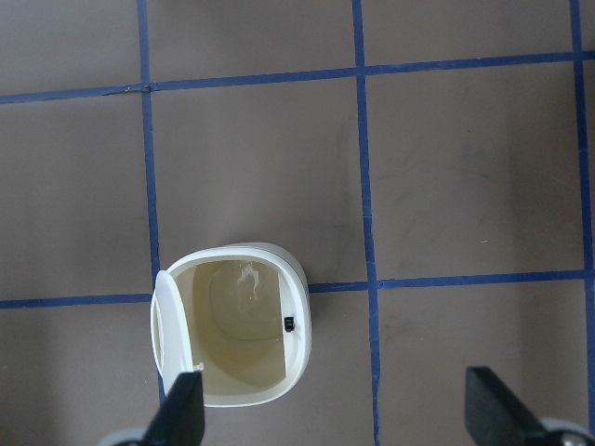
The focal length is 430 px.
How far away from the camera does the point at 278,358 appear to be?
0.425m

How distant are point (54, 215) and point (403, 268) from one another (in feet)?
1.315

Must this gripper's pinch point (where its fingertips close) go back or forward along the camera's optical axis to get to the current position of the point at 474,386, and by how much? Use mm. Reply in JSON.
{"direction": "back", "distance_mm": 22}

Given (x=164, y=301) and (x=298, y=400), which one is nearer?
(x=164, y=301)

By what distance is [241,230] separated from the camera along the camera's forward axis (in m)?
0.484

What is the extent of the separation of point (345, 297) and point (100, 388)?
304 millimetres

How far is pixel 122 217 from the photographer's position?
488 millimetres

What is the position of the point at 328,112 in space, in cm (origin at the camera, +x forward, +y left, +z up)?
(47.6, -2.8, 11.9)

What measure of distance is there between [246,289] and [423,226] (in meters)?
0.207

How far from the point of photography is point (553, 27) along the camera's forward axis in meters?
0.462

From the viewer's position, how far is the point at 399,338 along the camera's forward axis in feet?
1.577

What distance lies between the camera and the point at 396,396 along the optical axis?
19.00 inches

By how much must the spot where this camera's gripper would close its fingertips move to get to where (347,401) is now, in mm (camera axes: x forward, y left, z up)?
(325, -39, -145)

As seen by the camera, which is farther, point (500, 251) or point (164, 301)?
point (500, 251)

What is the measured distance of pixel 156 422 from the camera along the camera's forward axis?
11.3cm

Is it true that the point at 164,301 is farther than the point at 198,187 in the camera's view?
No

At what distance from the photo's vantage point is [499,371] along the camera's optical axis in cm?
47.6

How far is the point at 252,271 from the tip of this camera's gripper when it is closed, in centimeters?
31.8

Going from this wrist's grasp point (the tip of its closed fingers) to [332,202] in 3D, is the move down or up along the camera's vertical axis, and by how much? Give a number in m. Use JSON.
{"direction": "up", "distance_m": 0.080}

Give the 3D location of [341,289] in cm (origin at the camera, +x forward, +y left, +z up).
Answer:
(48.2, -4.3, -7.8)

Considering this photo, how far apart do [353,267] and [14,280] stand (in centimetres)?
39.3

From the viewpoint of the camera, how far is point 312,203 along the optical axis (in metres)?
0.480

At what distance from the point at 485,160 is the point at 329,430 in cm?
34.9

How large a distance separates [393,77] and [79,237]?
1.303ft

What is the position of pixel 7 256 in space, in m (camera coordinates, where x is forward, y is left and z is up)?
(0.495, 0.342, -0.043)
